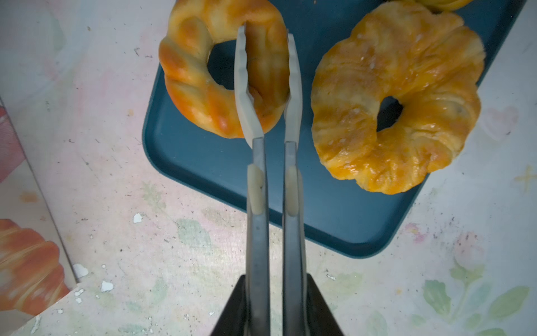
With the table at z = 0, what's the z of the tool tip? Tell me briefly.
The drop is 4.5 inches.
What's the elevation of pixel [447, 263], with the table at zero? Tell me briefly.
It's 0.0 inches up.
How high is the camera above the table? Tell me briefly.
The camera is at 7.8 inches.
